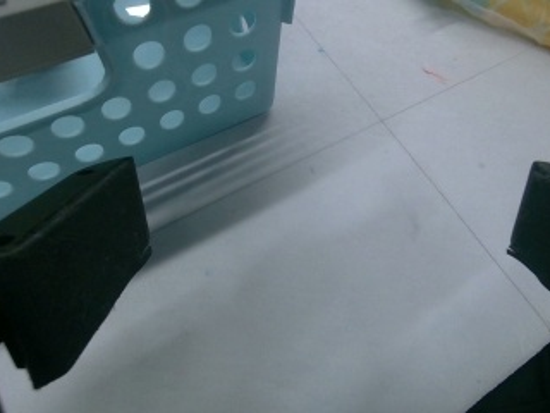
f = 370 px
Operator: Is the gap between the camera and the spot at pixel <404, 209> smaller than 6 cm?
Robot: No.
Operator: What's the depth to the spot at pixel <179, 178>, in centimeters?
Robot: 15.3 cm or so.
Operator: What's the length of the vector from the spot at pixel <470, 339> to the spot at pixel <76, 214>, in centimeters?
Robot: That's roughly 12.8 cm.
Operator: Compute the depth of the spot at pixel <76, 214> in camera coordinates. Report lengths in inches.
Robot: It's about 2.6 in away.
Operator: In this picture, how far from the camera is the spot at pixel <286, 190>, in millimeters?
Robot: I'd estimate 151 mm.
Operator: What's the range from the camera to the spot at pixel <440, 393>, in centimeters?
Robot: Roughly 11.9 cm.
